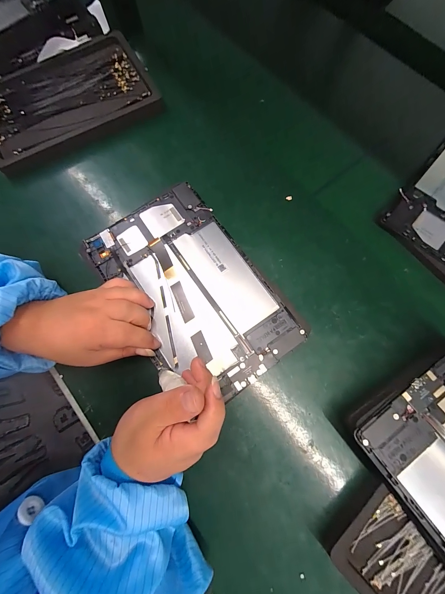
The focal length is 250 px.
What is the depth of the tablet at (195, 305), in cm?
28.3
